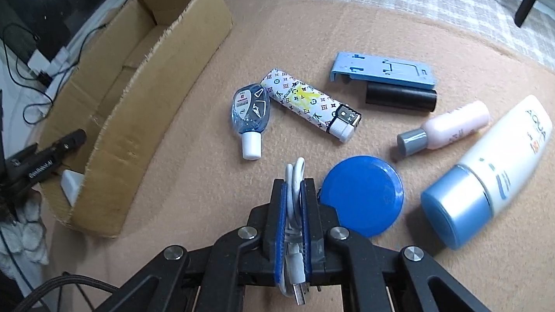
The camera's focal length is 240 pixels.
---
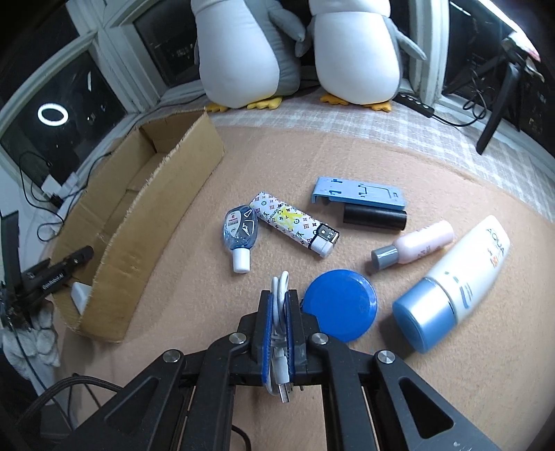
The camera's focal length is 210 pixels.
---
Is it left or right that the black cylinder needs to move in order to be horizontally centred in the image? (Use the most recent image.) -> Left.
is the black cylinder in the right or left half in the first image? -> Right.
